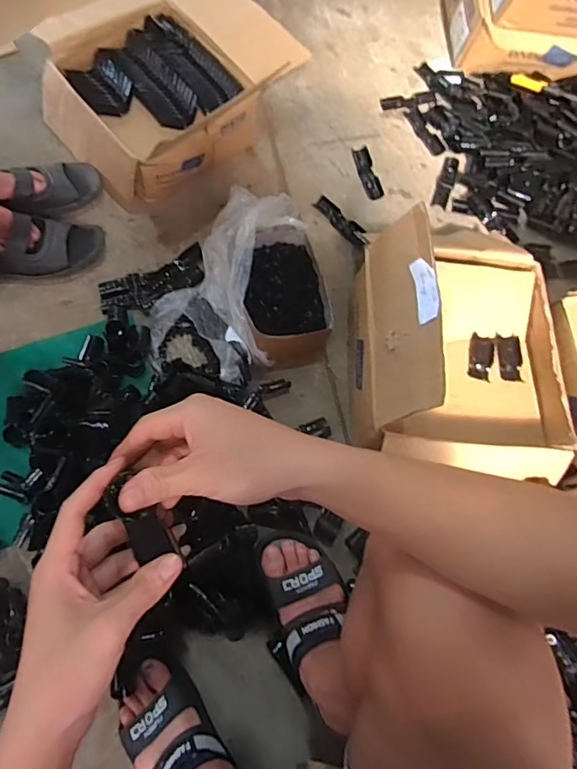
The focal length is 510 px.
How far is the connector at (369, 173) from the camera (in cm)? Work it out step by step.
Opposite edges: (357, 148), (377, 201)
Actual size: about 11.7 cm
Apparent size = sqrt((377 - 357)^2 + (201 - 148)^2) = 57 px
Depth = focal length * actual size / apparent size = 510 * 11.7 / 57 = 104.7 cm
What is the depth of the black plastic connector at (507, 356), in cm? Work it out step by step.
Opposite edges: (507, 337), (513, 382)
Actual size: about 7.4 cm
Apparent size = sqrt((513 - 507)^2 + (382 - 337)^2) = 45 px
Depth = focal length * actual size / apparent size = 510 * 7.4 / 45 = 83.9 cm
